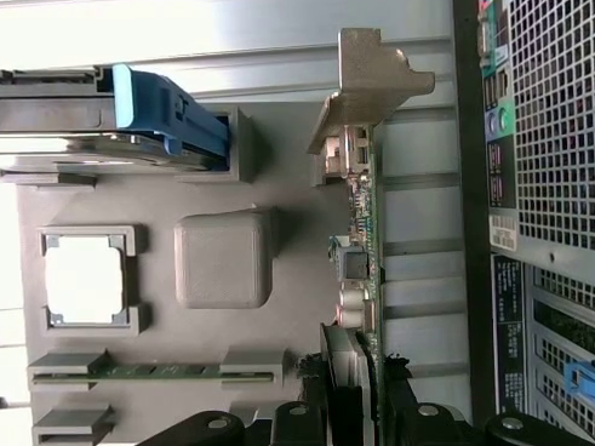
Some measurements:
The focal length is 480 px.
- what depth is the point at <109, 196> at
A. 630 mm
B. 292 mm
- B
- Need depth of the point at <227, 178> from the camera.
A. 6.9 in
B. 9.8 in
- B
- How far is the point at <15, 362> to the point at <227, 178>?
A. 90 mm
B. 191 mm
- B
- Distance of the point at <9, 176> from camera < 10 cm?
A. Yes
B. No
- B
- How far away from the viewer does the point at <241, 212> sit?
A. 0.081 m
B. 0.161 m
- B
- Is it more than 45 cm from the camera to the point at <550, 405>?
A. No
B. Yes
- A
